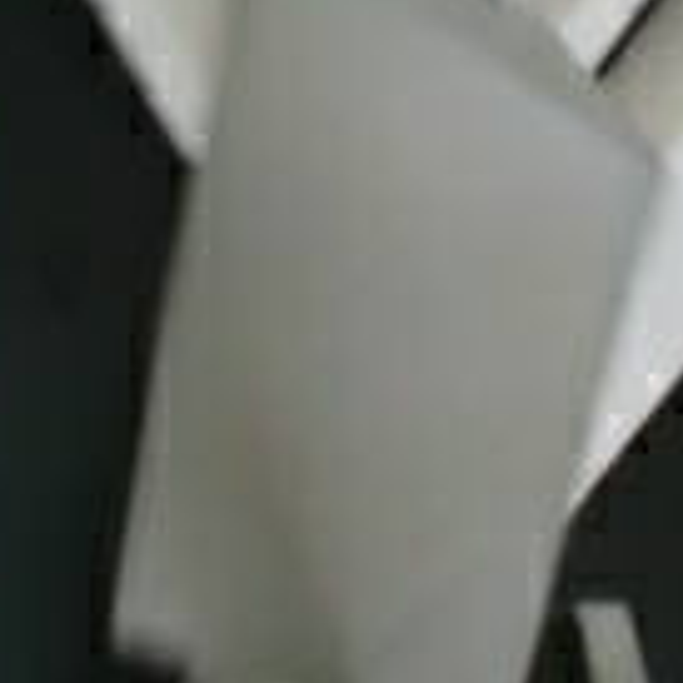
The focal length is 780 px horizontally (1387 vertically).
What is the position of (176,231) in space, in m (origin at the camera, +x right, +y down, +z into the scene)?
(-0.031, -0.012, 0.153)

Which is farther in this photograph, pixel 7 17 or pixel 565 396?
pixel 7 17

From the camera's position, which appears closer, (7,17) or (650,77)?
(650,77)

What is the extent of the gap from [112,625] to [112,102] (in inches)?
2.58

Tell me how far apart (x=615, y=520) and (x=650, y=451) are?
1.2 cm

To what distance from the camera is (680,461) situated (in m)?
0.164

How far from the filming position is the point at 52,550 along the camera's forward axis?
0.172 metres

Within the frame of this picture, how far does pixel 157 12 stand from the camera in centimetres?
11.9

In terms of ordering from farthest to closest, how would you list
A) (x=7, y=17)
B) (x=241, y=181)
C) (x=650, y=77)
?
(x=7, y=17), (x=650, y=77), (x=241, y=181)

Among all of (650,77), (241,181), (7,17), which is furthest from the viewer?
(7,17)

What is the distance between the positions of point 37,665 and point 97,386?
0.041 metres

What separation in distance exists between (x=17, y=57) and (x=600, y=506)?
0.125m

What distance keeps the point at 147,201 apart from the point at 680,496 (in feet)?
0.379

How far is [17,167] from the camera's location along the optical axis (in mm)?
151

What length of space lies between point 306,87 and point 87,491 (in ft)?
0.378

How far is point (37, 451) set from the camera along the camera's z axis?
0.546 feet

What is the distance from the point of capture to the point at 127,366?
161 mm

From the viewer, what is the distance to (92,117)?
0.486 ft

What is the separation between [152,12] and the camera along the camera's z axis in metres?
0.119

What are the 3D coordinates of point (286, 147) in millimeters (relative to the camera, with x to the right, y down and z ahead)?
(-5, -10, 69)

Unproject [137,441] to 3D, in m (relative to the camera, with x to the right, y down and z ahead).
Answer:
(-0.041, 0.011, 0.165)

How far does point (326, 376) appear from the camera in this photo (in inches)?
2.92
